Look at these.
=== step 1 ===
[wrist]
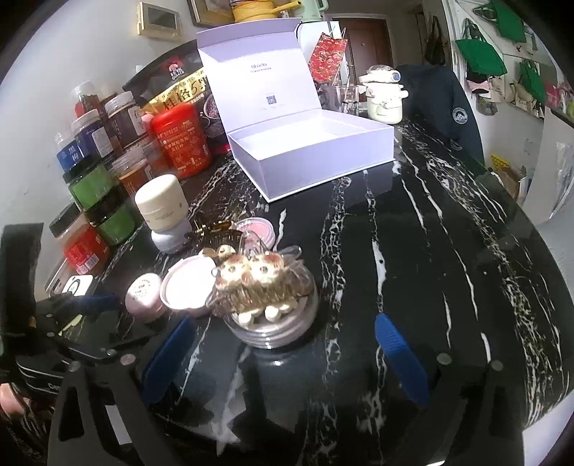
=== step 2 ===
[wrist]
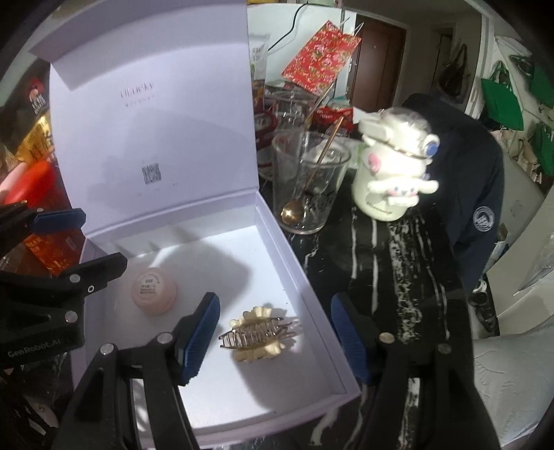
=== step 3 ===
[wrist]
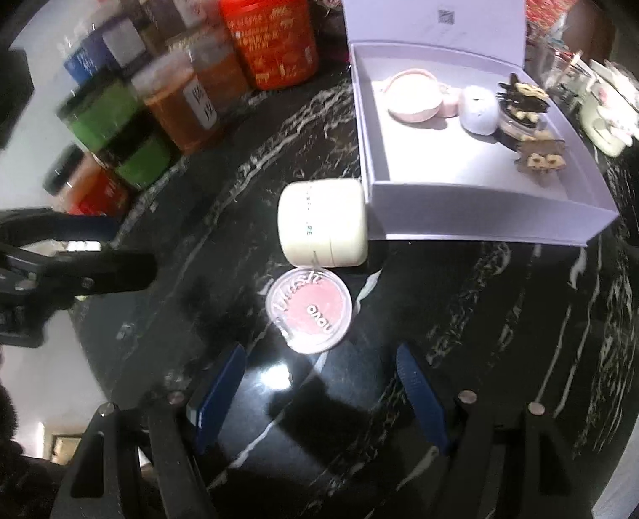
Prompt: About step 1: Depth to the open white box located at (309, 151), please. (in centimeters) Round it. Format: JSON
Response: {"answer_cm": 24}

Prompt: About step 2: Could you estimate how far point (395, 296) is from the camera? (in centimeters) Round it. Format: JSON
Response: {"answer_cm": 21}

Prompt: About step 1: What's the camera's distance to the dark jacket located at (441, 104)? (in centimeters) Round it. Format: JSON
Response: {"answer_cm": 41}

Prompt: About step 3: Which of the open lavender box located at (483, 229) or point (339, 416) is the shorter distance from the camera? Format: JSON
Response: {"answer": "point (339, 416)"}

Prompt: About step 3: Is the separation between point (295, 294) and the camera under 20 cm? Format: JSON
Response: {"answer": true}

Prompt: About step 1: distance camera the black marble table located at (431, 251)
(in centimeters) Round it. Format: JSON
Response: {"answer_cm": 17}

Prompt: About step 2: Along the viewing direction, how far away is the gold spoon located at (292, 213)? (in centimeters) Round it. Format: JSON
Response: {"answer_cm": 24}

